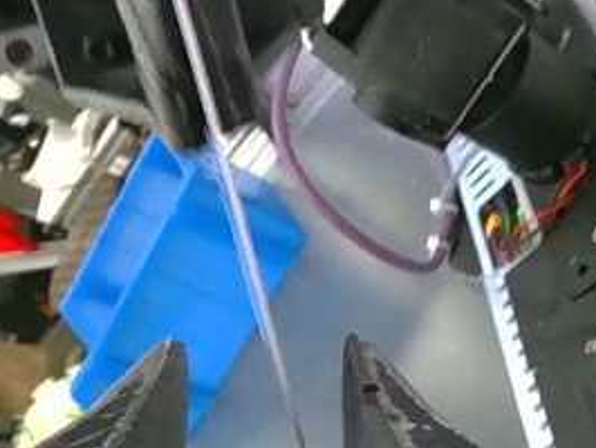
(1) How far from the camera would you say the surface at (122, 144) is?
Solution: Seen from the camera, the surface at (122, 144) lies at a depth of 129.3 cm.
(2) Which is closer to the camera if you compare the surface at (375, 433) and the surface at (449, 287)?
Solution: The nearer to the camera, of the surface at (375, 433) and the surface at (449, 287), is the surface at (375, 433).
(3) How far is the surface at (30, 234) from where the picture was taken?
Solution: The surface at (30, 234) has a depth from the camera of 264.9 cm.
